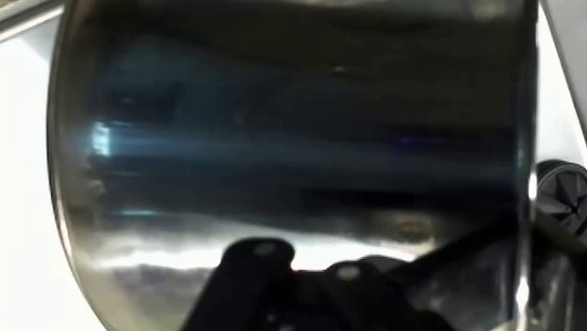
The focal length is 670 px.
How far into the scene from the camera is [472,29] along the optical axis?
0.138 metres

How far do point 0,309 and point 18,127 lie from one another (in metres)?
0.123

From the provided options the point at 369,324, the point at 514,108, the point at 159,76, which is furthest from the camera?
the point at 159,76

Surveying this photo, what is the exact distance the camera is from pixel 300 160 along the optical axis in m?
0.146

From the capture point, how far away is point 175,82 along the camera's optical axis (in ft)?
0.511

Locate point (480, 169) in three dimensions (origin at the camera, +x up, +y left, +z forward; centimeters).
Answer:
(-0.1, -3.9, 13.7)

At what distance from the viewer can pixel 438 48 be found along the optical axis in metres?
0.139

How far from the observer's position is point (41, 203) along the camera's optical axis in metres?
0.473

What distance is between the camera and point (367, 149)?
0.142 meters

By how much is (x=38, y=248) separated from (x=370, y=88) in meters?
0.389

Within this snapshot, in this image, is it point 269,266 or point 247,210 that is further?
point 247,210

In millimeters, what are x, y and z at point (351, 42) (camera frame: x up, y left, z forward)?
(27, -13, 145)

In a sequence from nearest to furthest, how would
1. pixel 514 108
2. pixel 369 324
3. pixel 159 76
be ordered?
pixel 369 324 < pixel 514 108 < pixel 159 76

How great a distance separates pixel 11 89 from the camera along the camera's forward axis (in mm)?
452

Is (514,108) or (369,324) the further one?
(514,108)

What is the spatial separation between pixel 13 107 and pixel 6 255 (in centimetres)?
9.8

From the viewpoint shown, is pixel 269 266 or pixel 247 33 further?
pixel 247 33

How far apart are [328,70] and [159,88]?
0.128 feet

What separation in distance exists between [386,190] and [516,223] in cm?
2.9

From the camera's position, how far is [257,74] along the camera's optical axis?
0.150m

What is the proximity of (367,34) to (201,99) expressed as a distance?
0.040 m

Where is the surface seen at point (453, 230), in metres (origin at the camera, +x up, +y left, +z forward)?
(-0.014, -0.035, 0.141)

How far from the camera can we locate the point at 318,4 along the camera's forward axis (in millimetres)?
149
